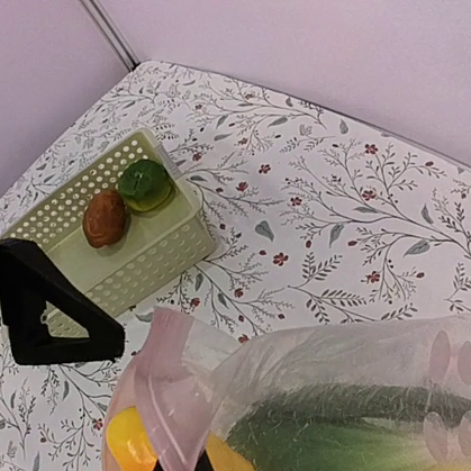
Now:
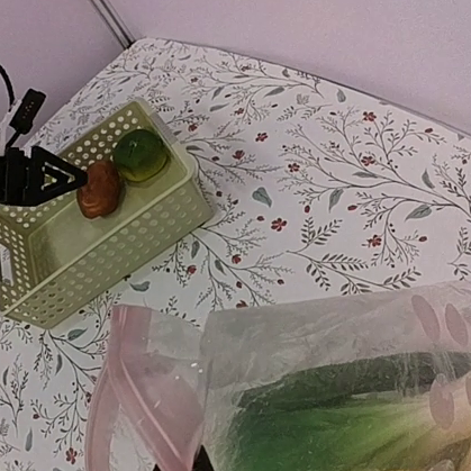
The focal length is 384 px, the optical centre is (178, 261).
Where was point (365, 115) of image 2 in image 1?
[367, 147]
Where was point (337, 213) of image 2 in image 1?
[338, 248]
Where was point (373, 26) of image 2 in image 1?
[376, 59]
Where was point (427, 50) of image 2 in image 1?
[429, 84]
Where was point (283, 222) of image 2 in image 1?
[285, 256]
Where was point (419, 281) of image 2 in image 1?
[416, 317]
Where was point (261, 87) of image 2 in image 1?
[264, 116]
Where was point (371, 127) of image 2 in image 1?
[372, 160]
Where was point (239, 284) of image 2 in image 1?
[242, 318]
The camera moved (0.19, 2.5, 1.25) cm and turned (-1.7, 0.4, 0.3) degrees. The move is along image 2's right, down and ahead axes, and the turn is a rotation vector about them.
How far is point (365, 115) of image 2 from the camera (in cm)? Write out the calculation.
In image 1: (367, 147)
Lens distortion: too large to triangulate
Depth by eye ~ 42.4 cm
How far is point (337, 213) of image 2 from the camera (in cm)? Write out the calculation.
In image 1: (338, 248)
Lens distortion: too large to triangulate
Depth by eye ~ 38.4 cm
